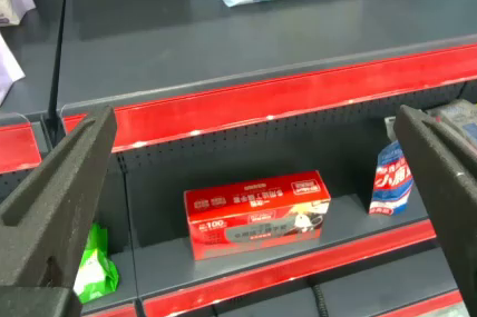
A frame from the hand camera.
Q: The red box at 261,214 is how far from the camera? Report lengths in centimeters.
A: 60
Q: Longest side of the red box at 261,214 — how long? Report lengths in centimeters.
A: 24
